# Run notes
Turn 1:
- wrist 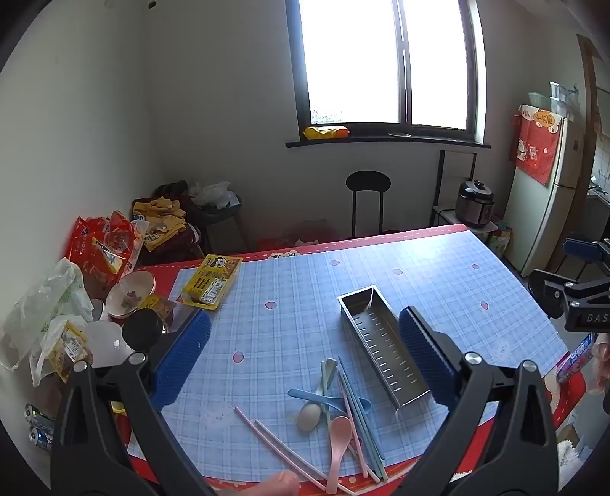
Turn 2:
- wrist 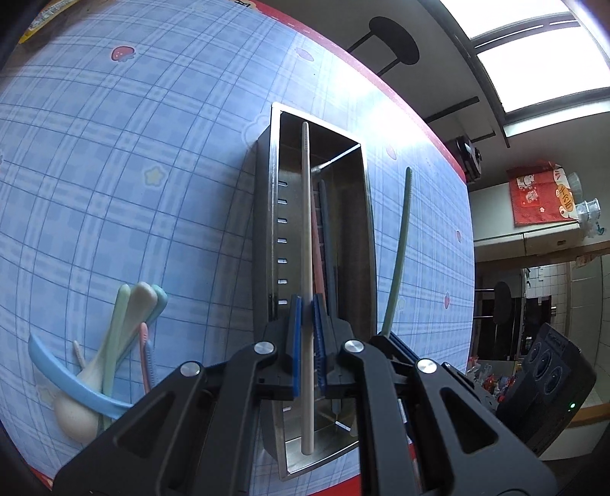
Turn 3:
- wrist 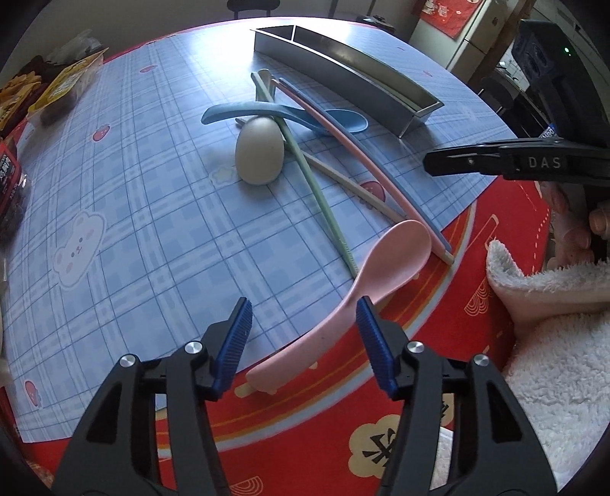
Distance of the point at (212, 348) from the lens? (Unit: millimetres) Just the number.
76
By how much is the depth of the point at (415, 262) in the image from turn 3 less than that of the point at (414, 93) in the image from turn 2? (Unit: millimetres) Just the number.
854
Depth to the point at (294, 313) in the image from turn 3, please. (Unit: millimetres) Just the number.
136
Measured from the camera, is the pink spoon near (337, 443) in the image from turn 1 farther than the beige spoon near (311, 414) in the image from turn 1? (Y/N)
N
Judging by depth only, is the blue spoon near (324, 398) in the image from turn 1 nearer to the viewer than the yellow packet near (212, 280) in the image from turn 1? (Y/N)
Y
